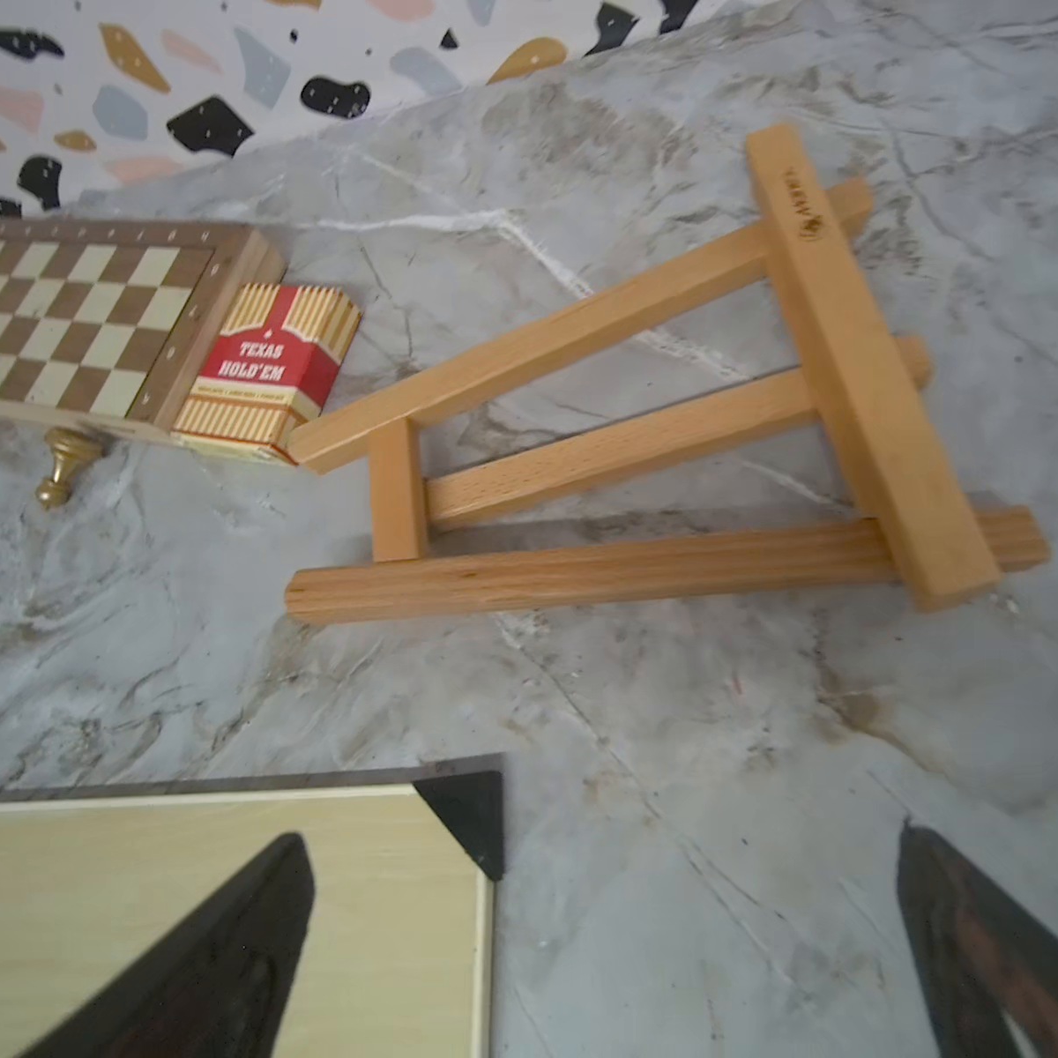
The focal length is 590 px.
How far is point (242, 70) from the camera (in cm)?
39.6
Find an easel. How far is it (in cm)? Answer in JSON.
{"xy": [862, 372], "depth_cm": 20.0}
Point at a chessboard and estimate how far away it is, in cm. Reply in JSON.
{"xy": [63, 324], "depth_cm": 33.5}
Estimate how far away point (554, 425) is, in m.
0.280
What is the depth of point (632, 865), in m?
0.206
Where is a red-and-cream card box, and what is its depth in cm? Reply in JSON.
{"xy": [286, 332], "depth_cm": 30.9}
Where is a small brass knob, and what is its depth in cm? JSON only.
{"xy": [75, 450], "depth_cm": 31.9}
